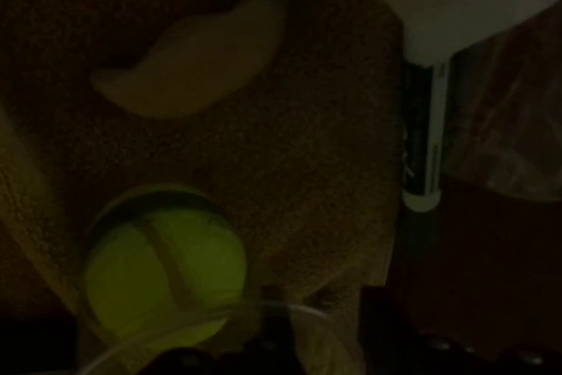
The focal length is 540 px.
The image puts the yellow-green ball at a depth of 7.6 inches.
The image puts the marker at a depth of 8.4 inches.
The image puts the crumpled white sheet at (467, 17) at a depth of 6.4 inches.
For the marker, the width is 0.6 inches.
